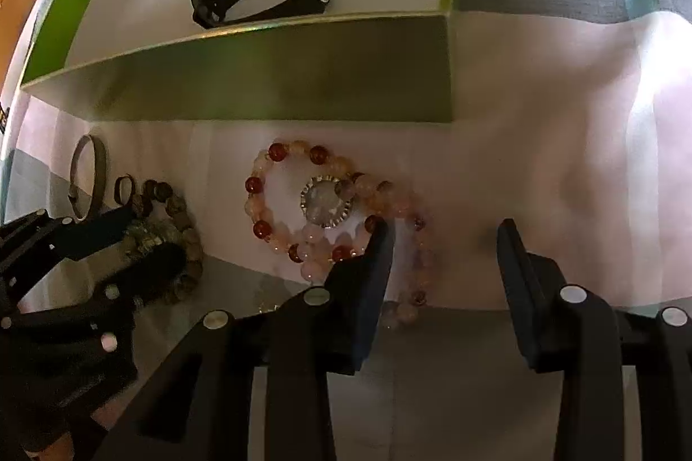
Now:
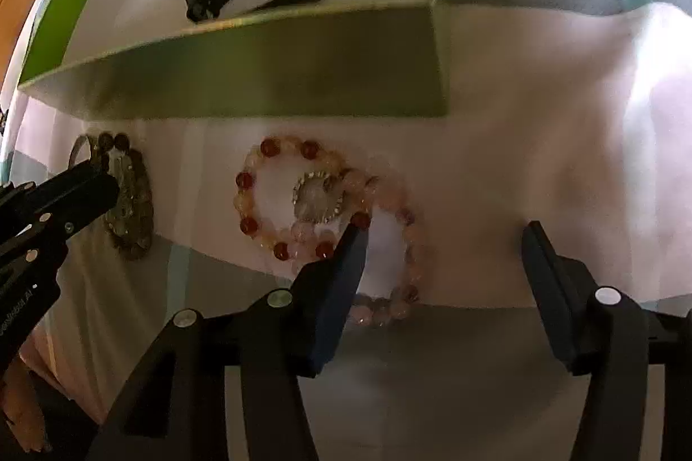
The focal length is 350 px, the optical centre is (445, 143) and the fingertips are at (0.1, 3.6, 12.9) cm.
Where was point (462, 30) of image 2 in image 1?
[468, 36]
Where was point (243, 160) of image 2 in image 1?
[252, 164]
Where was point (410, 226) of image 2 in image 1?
[420, 231]
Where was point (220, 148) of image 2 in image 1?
[227, 151]
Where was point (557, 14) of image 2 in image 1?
[562, 22]
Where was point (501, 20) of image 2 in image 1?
[506, 26]
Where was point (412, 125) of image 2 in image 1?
[420, 130]
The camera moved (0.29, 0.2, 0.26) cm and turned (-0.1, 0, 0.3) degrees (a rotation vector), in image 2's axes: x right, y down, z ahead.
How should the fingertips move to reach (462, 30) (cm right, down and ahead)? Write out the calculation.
Match in image 1: (468, 36)
Lens distortion: small
Without the rotation = (468, 36) rotated by (0.1, 0, -0.3) degrees = (467, 35)
Shift in x = 467 - 462 = 5 px, too small to triangulate
Depth by eye ~ 14.6 cm
Right of the camera ~ 0.8 cm
Down from the camera ~ -4.9 cm
From the fingertips = (right, down, depth) - fingertips = (0.8, -4.9, 14.6) - (0.1, 3.6, 12.9) = (0.7, -8.5, 1.7) cm
Is that point where the fingertips would close? no
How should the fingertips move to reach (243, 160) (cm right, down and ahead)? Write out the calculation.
Match in image 1: (252, 164)
Lens distortion: too large to triangulate
Depth by eye ~ 13.6 cm
Right of the camera ~ -8.9 cm
Down from the camera ~ 0.8 cm
From the fingertips = (right, down, depth) - fingertips = (-8.9, 0.8, 13.6) - (0.1, 3.6, 12.9) = (-9.0, -2.8, 0.7) cm
Is that point where the fingertips would close? no
